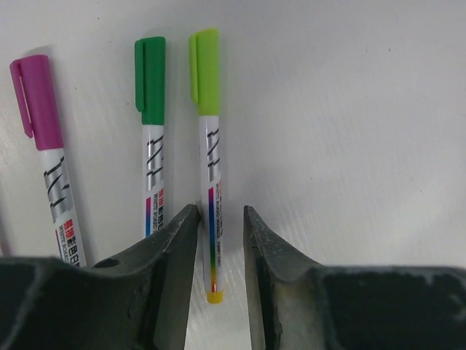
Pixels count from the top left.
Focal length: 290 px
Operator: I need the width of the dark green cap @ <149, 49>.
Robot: It measures about 13 millimetres.
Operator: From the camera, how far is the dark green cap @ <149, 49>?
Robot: About 129 millimetres.
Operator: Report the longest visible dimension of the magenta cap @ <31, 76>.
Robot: I'd put the magenta cap @ <31, 76> at 40 millimetres.
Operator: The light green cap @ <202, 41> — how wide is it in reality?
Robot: About 13 millimetres.
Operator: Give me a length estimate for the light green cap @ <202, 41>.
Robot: Estimated 38 millimetres.
